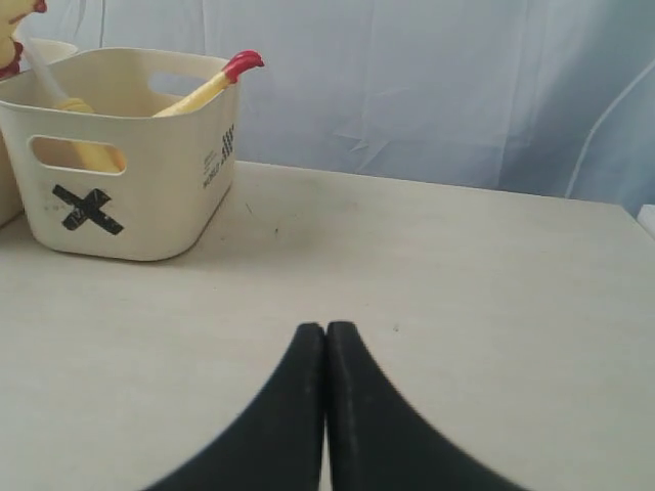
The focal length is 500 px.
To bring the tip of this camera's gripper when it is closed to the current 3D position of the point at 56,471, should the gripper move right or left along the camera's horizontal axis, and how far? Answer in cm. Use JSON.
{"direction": "left", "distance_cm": 15.1}

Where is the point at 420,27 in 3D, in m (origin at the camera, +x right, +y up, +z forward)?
(0.131, 0.273, 0.705)

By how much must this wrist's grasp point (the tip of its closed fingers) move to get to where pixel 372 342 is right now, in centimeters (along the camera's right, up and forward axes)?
(3.7, -6.3, 28.1)

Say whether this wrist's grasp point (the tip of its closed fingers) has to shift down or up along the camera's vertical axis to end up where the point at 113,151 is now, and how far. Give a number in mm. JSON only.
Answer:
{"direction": "up", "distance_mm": 91}

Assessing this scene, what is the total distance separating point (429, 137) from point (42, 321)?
1.903ft

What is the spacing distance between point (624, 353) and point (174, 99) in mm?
539

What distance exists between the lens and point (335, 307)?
17.09 inches

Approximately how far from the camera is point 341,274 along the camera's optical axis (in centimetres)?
47.6

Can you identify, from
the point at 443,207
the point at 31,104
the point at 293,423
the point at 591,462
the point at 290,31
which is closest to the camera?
the point at 293,423

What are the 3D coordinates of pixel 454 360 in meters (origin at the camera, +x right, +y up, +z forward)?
(0.100, -0.106, 0.393)

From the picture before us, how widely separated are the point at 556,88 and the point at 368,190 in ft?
1.066

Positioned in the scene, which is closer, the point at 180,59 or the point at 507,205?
the point at 180,59

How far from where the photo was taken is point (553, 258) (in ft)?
1.770

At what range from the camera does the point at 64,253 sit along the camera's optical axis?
0.463 meters

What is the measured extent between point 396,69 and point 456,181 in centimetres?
20.4

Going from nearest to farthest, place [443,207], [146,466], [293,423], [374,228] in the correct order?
1. [293,423]
2. [146,466]
3. [374,228]
4. [443,207]

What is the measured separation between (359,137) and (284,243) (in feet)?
1.083

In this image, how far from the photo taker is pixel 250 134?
0.807 m

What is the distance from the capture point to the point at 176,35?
74.5 centimetres

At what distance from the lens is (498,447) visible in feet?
1.078

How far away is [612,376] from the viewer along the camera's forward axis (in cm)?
39.3

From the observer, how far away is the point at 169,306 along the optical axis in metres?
0.415

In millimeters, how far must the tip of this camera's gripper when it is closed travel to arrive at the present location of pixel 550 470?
272

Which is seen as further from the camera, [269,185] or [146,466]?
[269,185]

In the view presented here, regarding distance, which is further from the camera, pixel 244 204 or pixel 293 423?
pixel 244 204

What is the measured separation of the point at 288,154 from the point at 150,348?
1.617ft

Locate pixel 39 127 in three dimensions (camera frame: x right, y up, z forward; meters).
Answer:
(-0.219, 0.074, 0.390)
